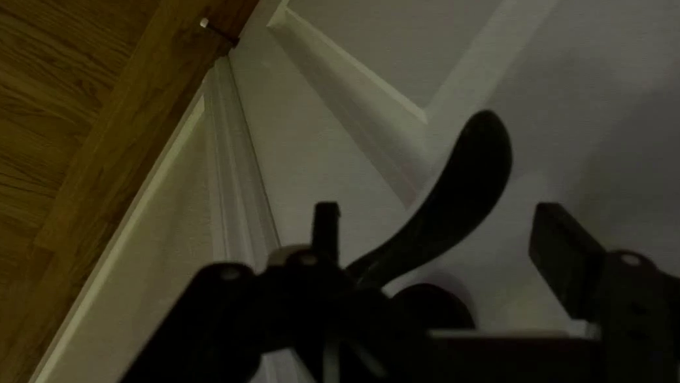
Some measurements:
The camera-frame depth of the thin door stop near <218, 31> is 992 millimetres.
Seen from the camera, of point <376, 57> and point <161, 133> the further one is point <161, 133>.
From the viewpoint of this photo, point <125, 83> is 999 millimetres away.
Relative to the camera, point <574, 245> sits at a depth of 134 millimetres.
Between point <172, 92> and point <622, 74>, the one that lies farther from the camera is point <172, 92>.
